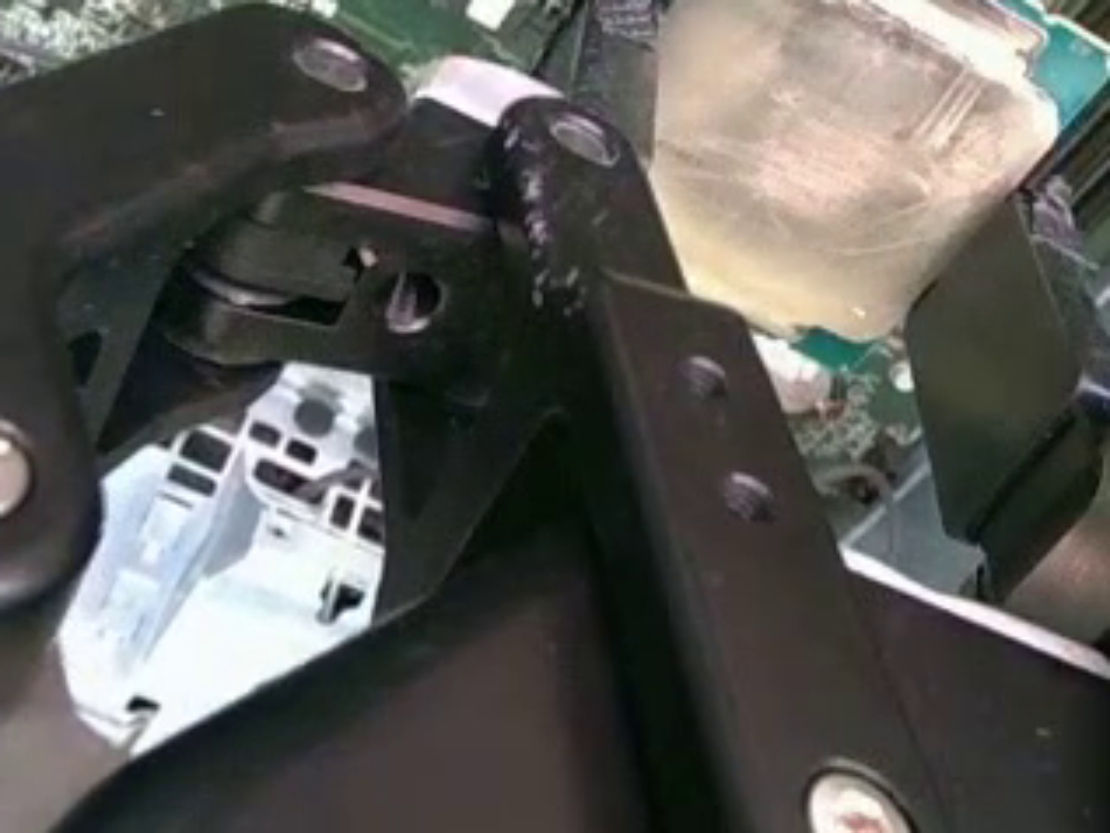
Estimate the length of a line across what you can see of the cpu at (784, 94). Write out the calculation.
Actual size ≈ 4.1 cm
Opposite edges: (658, 17), (980, 215)
Size in pixels = √((980 - 658)² + (215 - 17)²) = 378 px
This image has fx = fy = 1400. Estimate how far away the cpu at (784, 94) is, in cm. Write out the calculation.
Depth = focal length × actual size / size in pixels = 1400 × 4.1 / 378 = 15.2 cm
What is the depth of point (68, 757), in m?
0.061
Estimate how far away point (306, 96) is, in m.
0.099
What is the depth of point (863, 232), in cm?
15.3
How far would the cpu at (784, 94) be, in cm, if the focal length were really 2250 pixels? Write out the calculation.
Depth = focal length × actual size / size in pixels = 2250 × 4.1 / 378 = 24.4 cm
